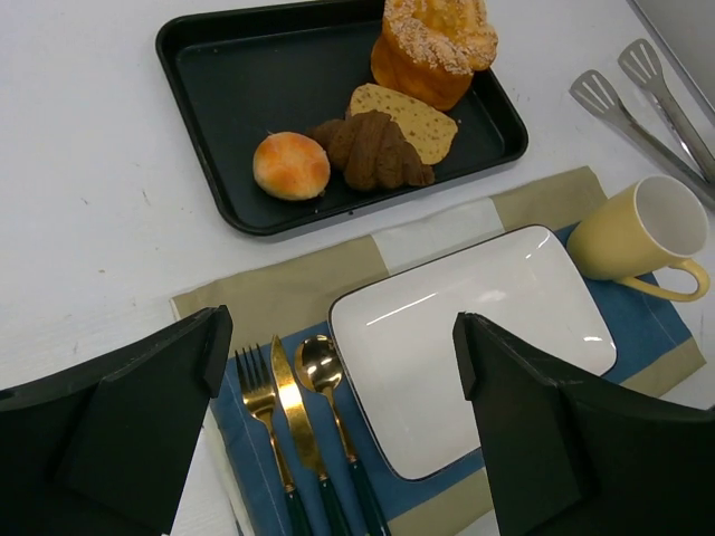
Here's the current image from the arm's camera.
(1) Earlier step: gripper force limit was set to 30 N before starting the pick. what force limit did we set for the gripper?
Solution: The gripper force limit was set to 30 N.
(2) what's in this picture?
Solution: A gripper over a white table with baked goods on a black tray, a white plate, a yellow mug and gold cutlery on a placemat, and slotted metal utensils off to the side.
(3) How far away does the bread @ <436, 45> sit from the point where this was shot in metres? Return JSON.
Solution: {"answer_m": 0.410}
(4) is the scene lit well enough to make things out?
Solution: Yes, the table is brightly lit and the objects are easy to see.
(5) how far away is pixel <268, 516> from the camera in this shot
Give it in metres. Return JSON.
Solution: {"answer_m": 0.313}
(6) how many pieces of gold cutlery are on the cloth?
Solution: three
